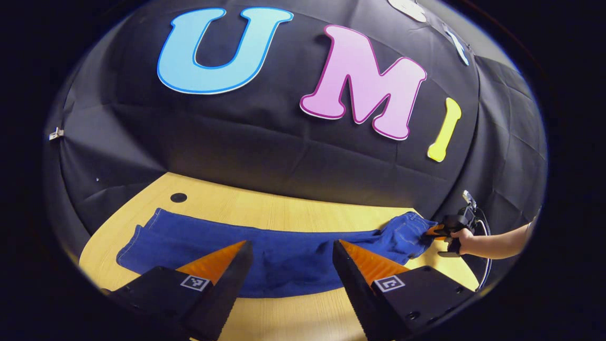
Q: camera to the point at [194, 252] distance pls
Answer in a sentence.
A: In this image, the depth of the point at [194, 252] is roughly 26.8 centimetres.
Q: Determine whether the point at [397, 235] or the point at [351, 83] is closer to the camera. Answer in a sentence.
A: In this photo, of the point at [397, 235] and the point at [351, 83], the one closer to the camera is the point at [351, 83].
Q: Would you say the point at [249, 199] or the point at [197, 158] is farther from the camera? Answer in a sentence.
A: In this photo, of the point at [249, 199] and the point at [197, 158], the more distant one is the point at [249, 199].
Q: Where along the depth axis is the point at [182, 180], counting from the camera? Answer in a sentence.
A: The picture puts the point at [182, 180] at a depth of 48.6 centimetres.
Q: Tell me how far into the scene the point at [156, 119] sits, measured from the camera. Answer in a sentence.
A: Along the camera's viewing axis, the point at [156, 119] is 33.3 centimetres out.
